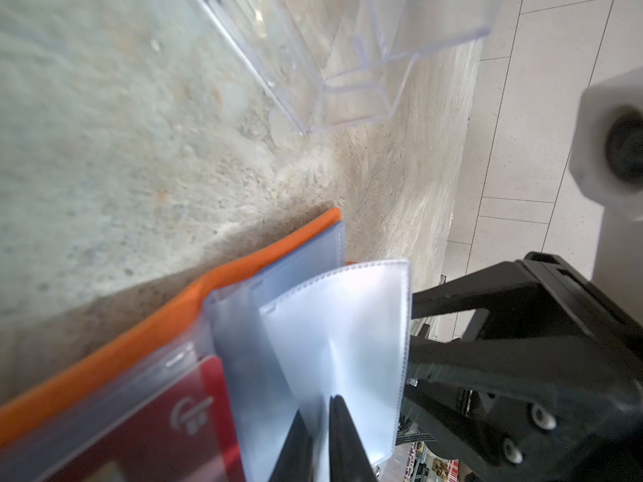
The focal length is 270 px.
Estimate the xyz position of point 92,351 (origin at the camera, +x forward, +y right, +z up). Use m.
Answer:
(0.052, -0.045, -0.020)

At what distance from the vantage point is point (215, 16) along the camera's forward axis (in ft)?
0.209

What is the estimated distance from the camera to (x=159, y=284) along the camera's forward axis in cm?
6.1

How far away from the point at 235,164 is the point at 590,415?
0.121 m

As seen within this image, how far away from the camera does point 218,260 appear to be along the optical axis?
7.4 cm

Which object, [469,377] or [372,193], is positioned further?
[372,193]

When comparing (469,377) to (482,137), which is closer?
(469,377)

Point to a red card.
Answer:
[167, 416]

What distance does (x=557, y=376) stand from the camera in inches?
3.04

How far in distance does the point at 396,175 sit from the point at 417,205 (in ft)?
0.307

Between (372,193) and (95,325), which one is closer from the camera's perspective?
(95,325)

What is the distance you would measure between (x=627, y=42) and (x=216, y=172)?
70.3 cm

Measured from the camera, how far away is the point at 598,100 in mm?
87

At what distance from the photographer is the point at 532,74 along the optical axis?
0.515 metres

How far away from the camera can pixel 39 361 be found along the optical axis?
45 millimetres

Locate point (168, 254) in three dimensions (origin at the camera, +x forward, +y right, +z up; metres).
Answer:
(0.062, -0.035, -0.003)

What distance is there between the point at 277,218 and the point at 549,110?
64.5 centimetres

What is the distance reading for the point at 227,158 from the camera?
0.236 ft
